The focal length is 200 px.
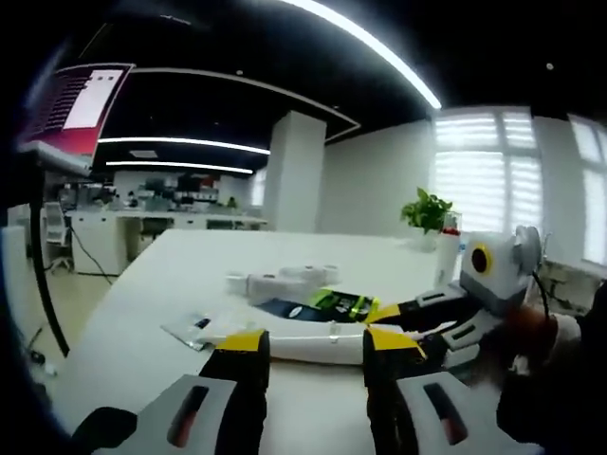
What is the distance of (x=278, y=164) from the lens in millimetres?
2929

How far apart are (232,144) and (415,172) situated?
3.922 meters

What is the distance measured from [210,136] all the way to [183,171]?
1.343m

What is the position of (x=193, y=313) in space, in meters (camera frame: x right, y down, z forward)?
(-0.141, 0.087, 0.197)

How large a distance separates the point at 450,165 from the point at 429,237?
1.824 m

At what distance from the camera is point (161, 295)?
21.5 cm

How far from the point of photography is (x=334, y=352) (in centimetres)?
14.1

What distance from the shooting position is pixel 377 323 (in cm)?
18.1

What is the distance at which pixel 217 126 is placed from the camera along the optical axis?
3331 millimetres

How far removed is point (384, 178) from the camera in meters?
2.947

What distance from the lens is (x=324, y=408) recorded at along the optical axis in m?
0.101

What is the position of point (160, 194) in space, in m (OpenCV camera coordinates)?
(-3.798, -1.118, 3.871)

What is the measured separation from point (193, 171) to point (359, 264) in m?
5.469

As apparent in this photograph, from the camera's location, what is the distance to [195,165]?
176.92 inches

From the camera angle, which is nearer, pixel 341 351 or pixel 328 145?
pixel 341 351

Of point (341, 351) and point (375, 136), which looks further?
point (375, 136)

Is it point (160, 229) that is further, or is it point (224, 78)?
point (160, 229)
